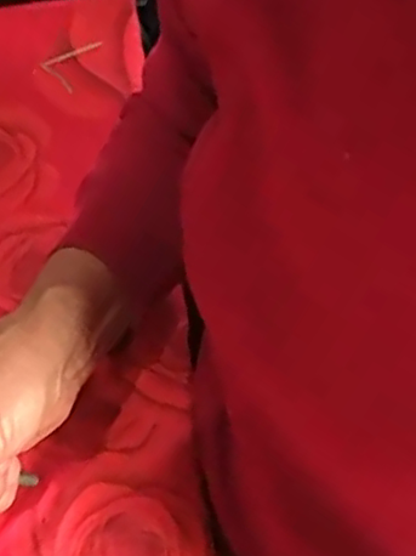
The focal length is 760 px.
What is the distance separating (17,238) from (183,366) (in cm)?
14.7

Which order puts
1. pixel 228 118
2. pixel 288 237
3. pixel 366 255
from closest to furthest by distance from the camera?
1. pixel 366 255
2. pixel 288 237
3. pixel 228 118

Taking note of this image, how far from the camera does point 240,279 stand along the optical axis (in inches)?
11.59

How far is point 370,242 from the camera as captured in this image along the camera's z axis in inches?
9.06

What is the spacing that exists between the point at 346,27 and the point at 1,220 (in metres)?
0.337

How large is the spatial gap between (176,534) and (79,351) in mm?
114

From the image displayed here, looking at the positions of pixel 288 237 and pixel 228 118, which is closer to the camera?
pixel 288 237

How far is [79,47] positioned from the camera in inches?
24.62

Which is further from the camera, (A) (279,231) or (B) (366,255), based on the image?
(A) (279,231)

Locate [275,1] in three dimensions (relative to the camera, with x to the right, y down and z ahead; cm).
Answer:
(2.0, -8.4, 24.6)

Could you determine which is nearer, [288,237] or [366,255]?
[366,255]

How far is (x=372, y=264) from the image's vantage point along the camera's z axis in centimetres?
23.3

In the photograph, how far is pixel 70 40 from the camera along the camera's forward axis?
0.628m

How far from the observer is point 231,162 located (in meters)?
0.294

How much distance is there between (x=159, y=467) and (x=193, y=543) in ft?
0.141

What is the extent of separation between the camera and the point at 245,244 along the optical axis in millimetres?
285

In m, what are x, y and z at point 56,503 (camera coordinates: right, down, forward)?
(-0.076, 0.114, 0.374)

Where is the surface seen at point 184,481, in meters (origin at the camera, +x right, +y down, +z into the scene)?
(-0.012, 0.105, 0.390)

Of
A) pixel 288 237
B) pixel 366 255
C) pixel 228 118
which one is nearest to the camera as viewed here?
pixel 366 255

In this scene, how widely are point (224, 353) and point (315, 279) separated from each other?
0.079 metres

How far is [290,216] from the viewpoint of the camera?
0.255 m

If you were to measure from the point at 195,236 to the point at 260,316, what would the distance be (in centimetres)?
5.2

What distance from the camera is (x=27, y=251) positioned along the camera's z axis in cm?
49.0
